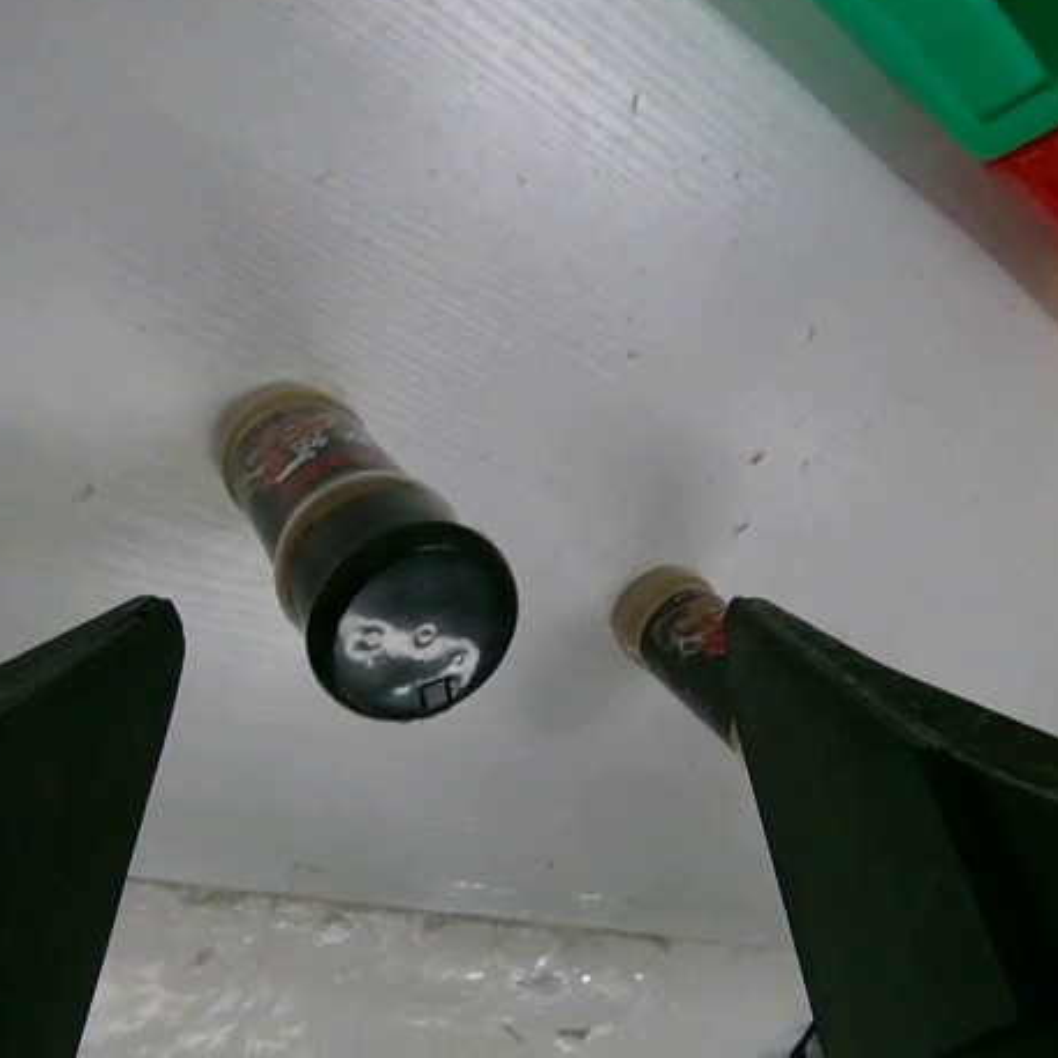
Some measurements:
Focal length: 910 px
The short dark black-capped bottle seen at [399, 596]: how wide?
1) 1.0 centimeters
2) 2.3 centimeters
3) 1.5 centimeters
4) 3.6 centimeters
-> 4)
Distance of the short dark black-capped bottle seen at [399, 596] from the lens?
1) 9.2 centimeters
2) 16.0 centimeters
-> 2)
